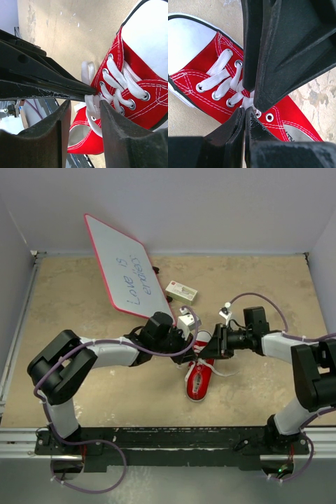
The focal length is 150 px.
Relative to my gripper, is the red canvas at x=299, y=117 on the left or the right?

Easy: right.

How much reach is still needed along the approach axis to get level with the red canvas at x=299, y=117? Measure in centimeters.

About 1.0 centimeters, forward only.

